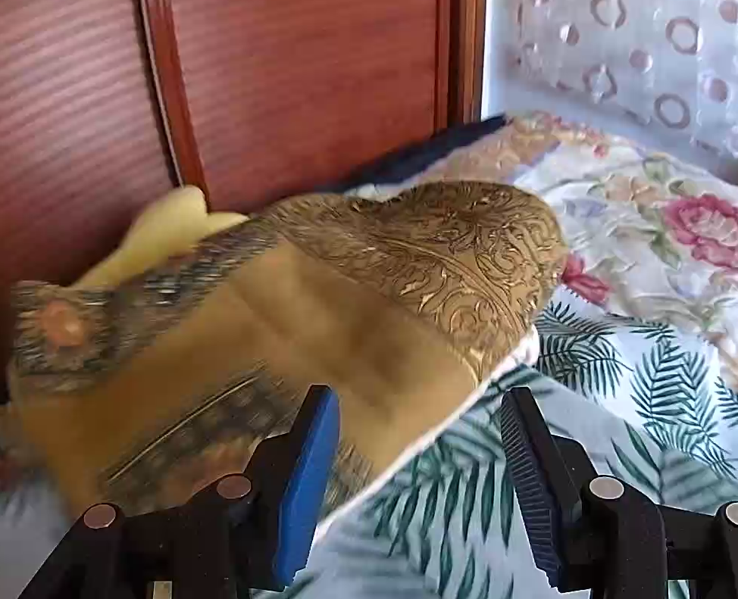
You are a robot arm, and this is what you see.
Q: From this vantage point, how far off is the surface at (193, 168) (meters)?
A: 0.708
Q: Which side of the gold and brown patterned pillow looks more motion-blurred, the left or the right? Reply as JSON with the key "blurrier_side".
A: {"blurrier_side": "left"}
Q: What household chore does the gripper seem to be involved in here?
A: Making or tidying a bed
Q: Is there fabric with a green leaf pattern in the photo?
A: Yes, there is
